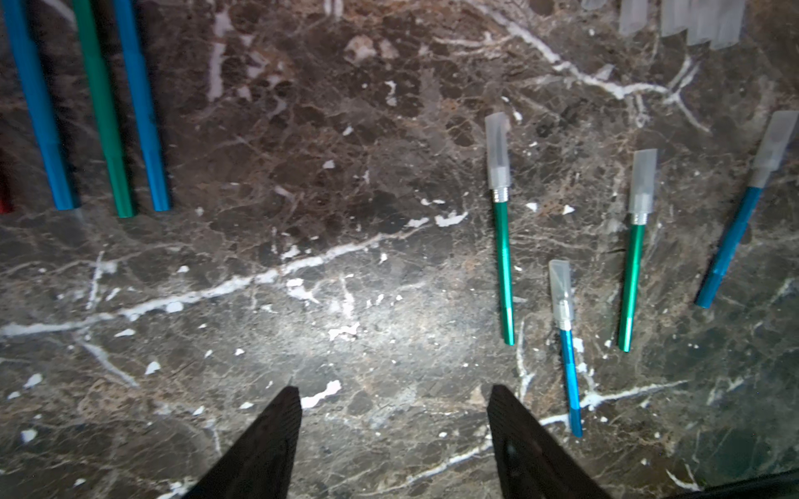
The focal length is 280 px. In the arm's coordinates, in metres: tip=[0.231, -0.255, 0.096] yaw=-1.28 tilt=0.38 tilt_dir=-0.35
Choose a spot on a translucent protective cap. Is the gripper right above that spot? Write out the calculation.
Translucent protective cap: pixel (559, 265)
Spot straight below the gripper: (361, 305)
Gap right in the image: about 0.135 m
Gap up in the image: about 0.018 m
Image right, in the arm's axes = (cos(yaw), sin(yaw)) = (cos(-1.28), sin(-1.28)) = (0.287, -0.958)
Image up, in the arm's axes = (-sin(yaw), cos(yaw)) = (0.958, 0.287)
Move = gap right * image right + gap up * image up = 0.135 * (0.287, -0.958) + 0.018 * (0.958, 0.287) = (0.056, -0.124) m
Target = tip + move = (0.231, -0.255) + (0.056, -0.124) = (0.287, -0.379) m
Distance to move = sqrt(0.056^2 + (-0.124)^2) = 0.136 m
Lined up (within 0.02 m)? 0.136 >= 0.02, so no
